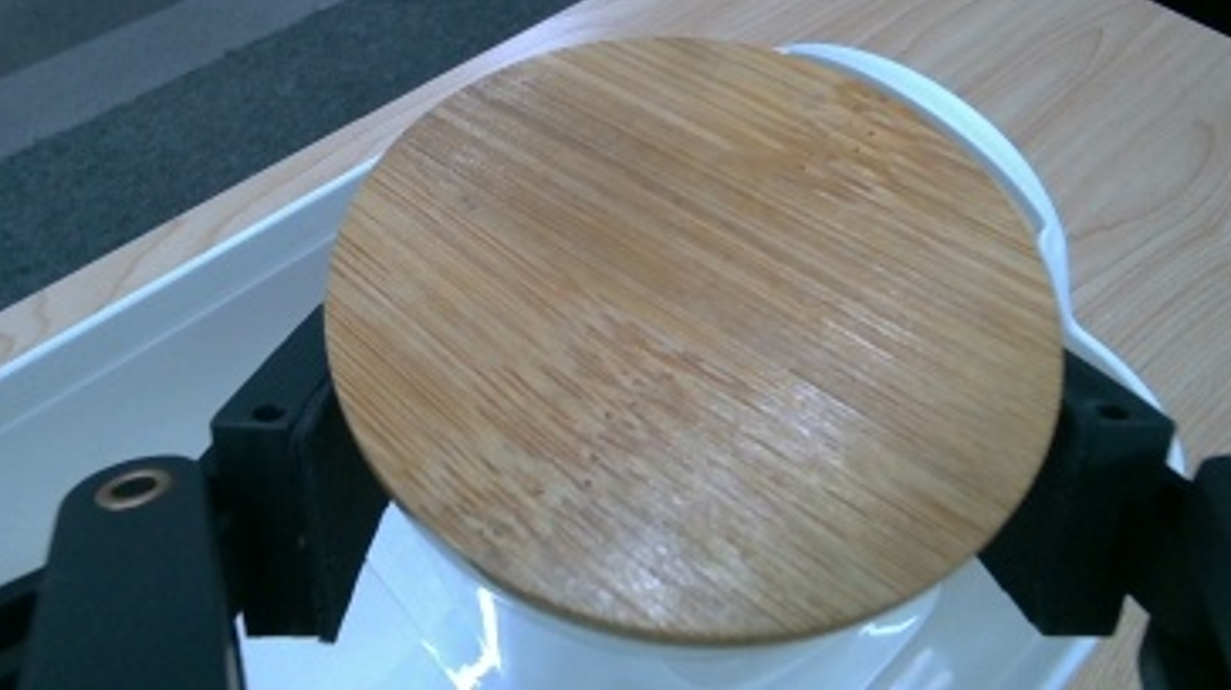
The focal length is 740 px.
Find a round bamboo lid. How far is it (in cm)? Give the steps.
Location: (688, 336)
Opposite edges: (326, 295), (1061, 387)
Size in the image = sqrt((1061 - 326)^2 + (387 - 295)^2) = 741 px
True size: about 6.9 cm
Depth = focal length * true size / size in the image = 740 * 6.9 / 741 = 6.9 cm
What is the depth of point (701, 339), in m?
0.068
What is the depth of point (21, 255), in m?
1.052
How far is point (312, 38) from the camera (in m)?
1.283
